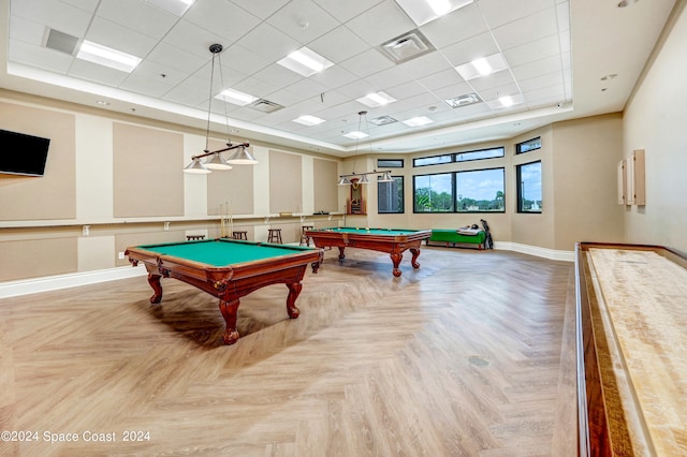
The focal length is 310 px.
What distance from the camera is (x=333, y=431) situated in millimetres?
1746

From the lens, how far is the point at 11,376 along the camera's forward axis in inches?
92.5

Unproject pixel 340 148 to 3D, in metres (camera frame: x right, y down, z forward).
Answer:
(-0.08, -2.49, 9.52)

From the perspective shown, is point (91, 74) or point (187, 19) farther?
point (91, 74)

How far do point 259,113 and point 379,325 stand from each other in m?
5.08

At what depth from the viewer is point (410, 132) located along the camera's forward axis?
8133 millimetres

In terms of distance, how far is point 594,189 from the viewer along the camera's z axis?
6.28m

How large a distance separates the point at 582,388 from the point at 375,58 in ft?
14.7

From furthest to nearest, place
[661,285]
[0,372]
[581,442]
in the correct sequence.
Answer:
1. [0,372]
2. [661,285]
3. [581,442]

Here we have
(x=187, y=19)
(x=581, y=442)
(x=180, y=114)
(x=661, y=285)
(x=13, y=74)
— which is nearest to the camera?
(x=581, y=442)

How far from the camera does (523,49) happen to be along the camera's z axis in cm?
399

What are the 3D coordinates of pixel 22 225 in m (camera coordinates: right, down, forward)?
(-4.97, -0.04, 4.71)

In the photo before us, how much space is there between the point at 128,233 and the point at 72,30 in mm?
3548

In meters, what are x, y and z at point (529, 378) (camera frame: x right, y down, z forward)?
(1.36, 1.09, 2.23)

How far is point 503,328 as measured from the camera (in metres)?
3.11

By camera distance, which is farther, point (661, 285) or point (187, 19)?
point (187, 19)

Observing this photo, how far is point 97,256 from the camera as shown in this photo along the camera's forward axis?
550 cm

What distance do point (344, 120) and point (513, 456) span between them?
6575mm

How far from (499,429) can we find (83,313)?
4.55m

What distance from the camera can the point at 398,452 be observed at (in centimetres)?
159

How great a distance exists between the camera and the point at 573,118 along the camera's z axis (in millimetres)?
6434

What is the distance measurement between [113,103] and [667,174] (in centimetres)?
777
